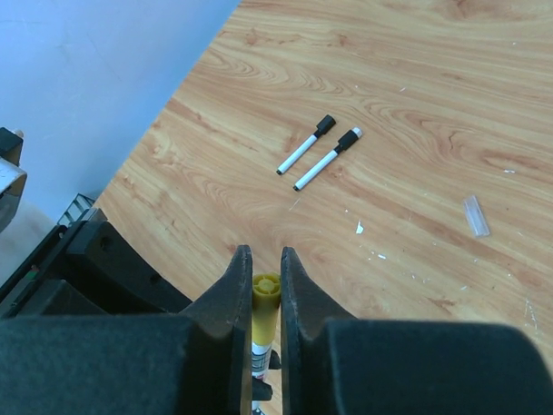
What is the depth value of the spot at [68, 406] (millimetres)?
Approx. 29 mm
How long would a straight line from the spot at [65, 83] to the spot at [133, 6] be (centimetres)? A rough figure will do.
Approx. 18 cm
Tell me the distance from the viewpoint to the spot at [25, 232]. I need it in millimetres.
Approx. 154 mm
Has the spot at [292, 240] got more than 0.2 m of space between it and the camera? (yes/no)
Yes
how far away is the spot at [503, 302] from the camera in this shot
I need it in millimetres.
Approx. 315 mm
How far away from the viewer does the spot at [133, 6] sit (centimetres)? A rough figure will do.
Approx. 62 cm
